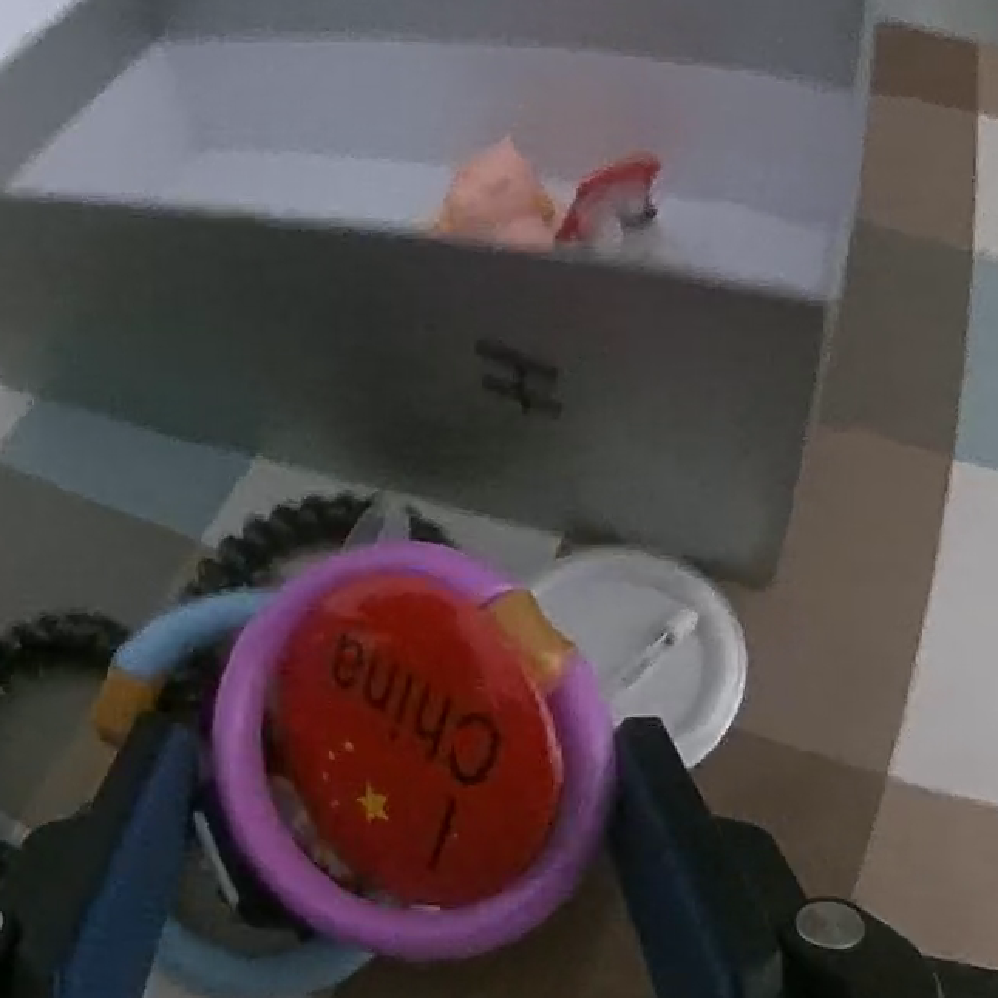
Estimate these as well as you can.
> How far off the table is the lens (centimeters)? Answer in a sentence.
The camera is at 13.8 centimetres.
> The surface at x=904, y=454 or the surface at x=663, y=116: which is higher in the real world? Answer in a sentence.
It's the surface at x=663, y=116.
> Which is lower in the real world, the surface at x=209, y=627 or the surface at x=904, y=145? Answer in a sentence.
The surface at x=904, y=145 is lower.
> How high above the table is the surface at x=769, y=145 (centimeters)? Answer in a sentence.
It's 2.2 centimetres up.
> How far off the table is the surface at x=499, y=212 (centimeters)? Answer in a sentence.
Its height is 1.7 centimetres.
